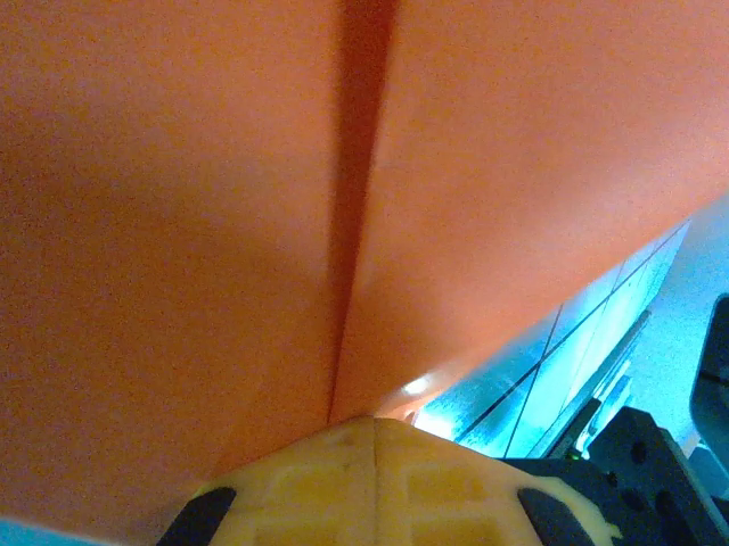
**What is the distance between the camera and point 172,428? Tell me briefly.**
From the lens, point 172,428 is about 0.061 metres away.

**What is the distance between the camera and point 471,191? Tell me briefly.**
The distance from the camera to point 471,191 is 0.090 metres.

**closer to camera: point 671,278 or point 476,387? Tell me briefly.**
Of point 671,278 and point 476,387, the shallower in depth is point 476,387.

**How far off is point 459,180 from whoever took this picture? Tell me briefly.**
From the viewpoint of this photo, point 459,180 is 0.085 metres away.

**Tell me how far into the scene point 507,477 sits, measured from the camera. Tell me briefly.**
Along the camera's viewing axis, point 507,477 is 0.067 metres out.

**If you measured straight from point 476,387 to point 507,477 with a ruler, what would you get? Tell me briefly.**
Point 476,387 and point 507,477 sit about 0.083 metres from each other.

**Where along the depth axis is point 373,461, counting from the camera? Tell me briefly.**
From where the picture was taken, point 373,461 is about 0.072 metres away.

